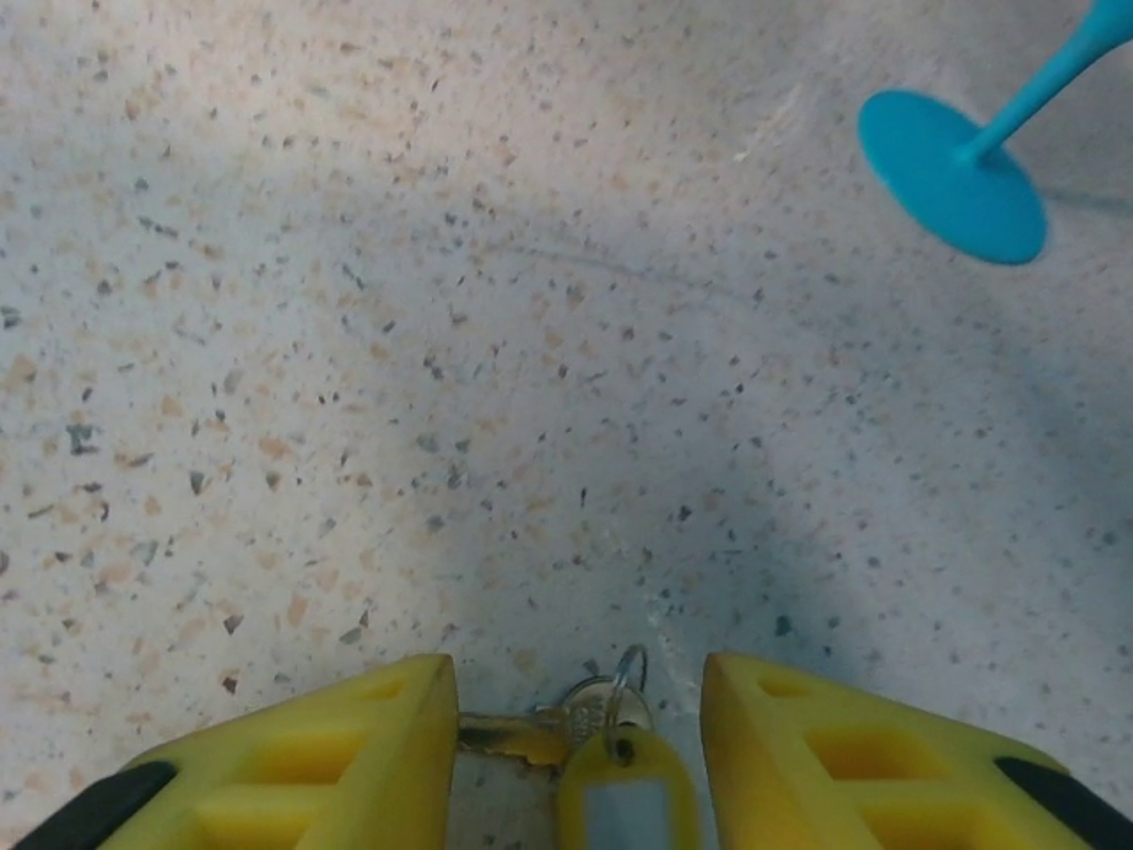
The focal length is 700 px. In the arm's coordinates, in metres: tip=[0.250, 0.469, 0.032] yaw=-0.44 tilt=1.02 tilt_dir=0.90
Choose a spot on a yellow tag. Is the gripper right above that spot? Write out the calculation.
Yellow tag: pixel (620, 803)
Spot straight below the gripper: (539, 707)
Gap right in the image ≈ 0.013 m
Gap up in the image ≈ -0.013 m
Image right, in the arm's axes = (cos(yaw), sin(yaw)) = (cos(-0.44), sin(-0.44)) = (0.905, -0.426)
Image up, in the arm's axes = (-sin(yaw), cos(yaw)) = (0.426, 0.905)
Move = gap right × image right + gap up × image up = 0.013 × (0.905, -0.426) + (-0.013) × (0.426, 0.905) = (0.006, -0.017) m
Goal = tip + move = (0.250, 0.469) + (0.006, -0.017) = (0.256, 0.452) m
Distance to move = √(0.006² + (-0.017)²) = 0.018 m
Lined up (within 0.02 m)? 0.018 < 0.02, so yes
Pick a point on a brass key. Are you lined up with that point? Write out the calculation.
Brass key: pixel (530, 735)
Spot straight below the gripper: (539, 707)
Gap right in the image ≈ -0.002 m
Gap up in the image ≈ -0.004 m
Image right, in the arm's axes = (cos(yaw), sin(yaw)) = (cos(-0.44), sin(-0.44)) = (0.905, -0.426)
Image up, in the arm's axes = (-sin(yaw), cos(yaw)) = (0.426, 0.905)
Move = gap right × image right + gap up × image up = -0.002 × (0.905, -0.426) + (-0.004) × (0.426, 0.905) = (-0.004, -0.003) m
Goal = tip + move = (0.250, 0.469) + (-0.004, -0.003) = (0.246, 0.466) m
Distance to move = √((-0.004)² + (-0.003)²) = 0.005 m
Lined up (within 0.02 m)? 0.005 < 0.02, so yes
